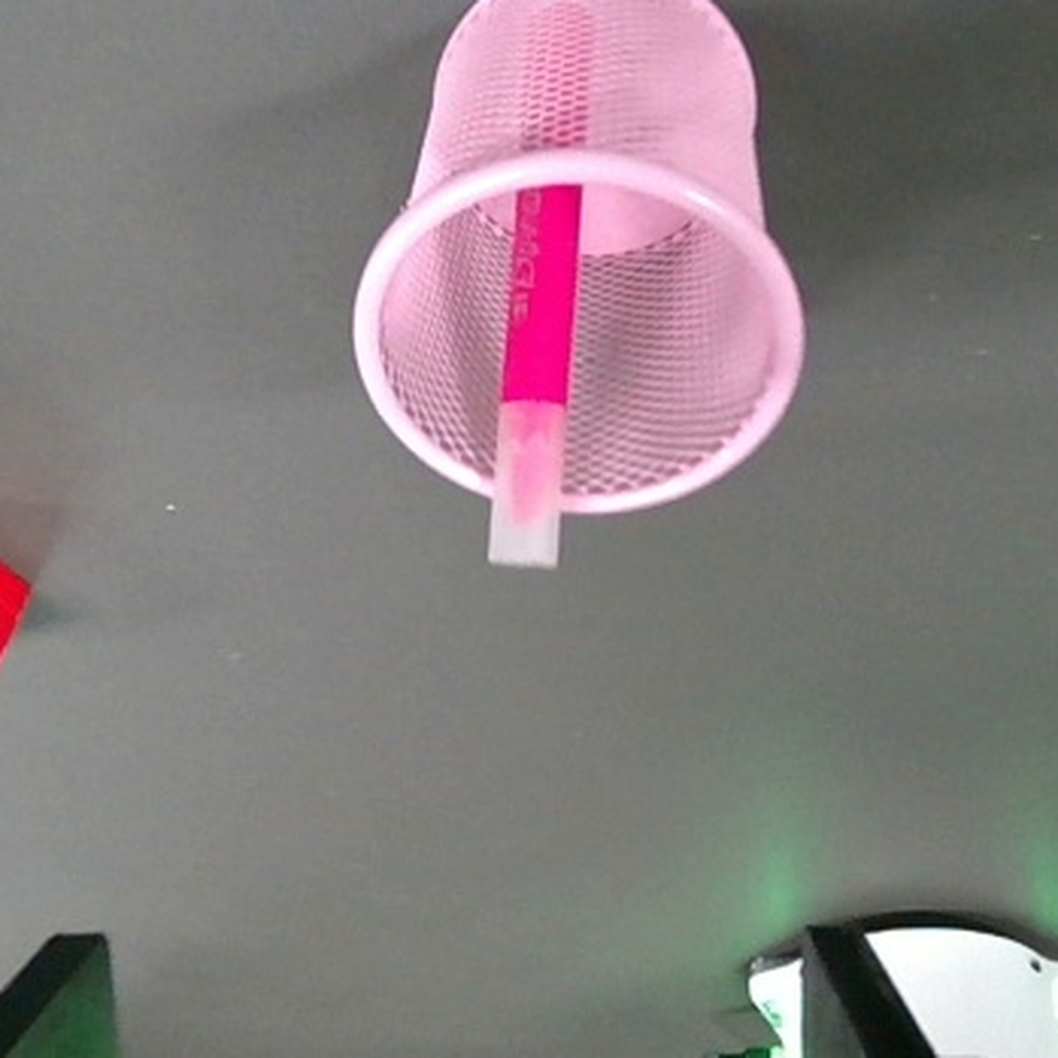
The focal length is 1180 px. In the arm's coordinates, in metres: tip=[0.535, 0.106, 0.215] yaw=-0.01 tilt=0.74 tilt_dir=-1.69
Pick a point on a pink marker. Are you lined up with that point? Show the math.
Pink marker: pixel (535, 338)
Where the gripper would land if it went straight down: (539, 412)
Gap right in the picture ≈ -0.001 m
Gap up in the picture ≈ 0.010 m
Picture right, in the arm's axes = (cos(yaw), sin(yaw)) = (cos(-0.01), sin(-0.01)) = (1.000, -0.010)
Picture up, in the arm's axes = (-sin(yaw), cos(yaw)) = (0.010, 1.000)
Move = gap right × picture right + gap up × picture up = -0.001 × (1.000, -0.010) + 0.010 × (0.010, 1.000) = (-0.001, 0.010) m
New position = tip + move = (0.535, 0.106) + (-0.001, 0.010) = (0.534, 0.116) m
Distance to move = √((-0.001)² + 0.010²) = 0.010 m
Lined up (within 0.02 m)? 0.010 < 0.02, so yes
